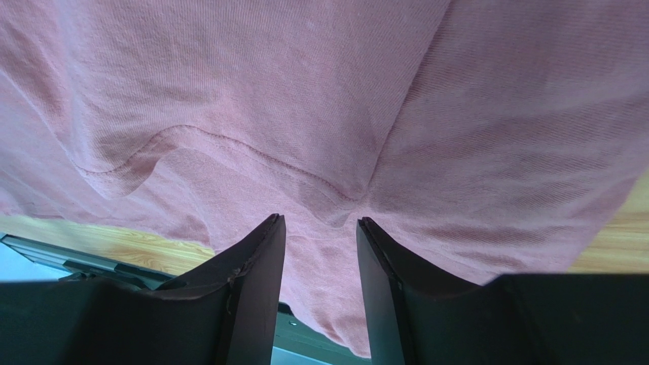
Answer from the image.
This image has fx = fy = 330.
(1) In terms of distance from the camera, does point (424, 42) exceed the pink cloth seen at (304, 92)? Answer in JSON.
Solution: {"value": false}
(2) In terms of distance from the camera, does point (486, 218) exceed point (580, 204)? Answer in JSON.
Solution: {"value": true}
(3) In terms of distance from the camera, does point (635, 170) exceed point (153, 72)? Answer in JSON.
Solution: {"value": false}
(4) In terms of distance from the camera, does point (491, 131) exceed point (130, 204)? Answer in JSON.
Solution: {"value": false}
(5) So how far is the pink cloth seen at (304, 92) from point (424, 42)? Give it in inches. No need to be exact. Answer in JSON.
Solution: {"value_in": 2}
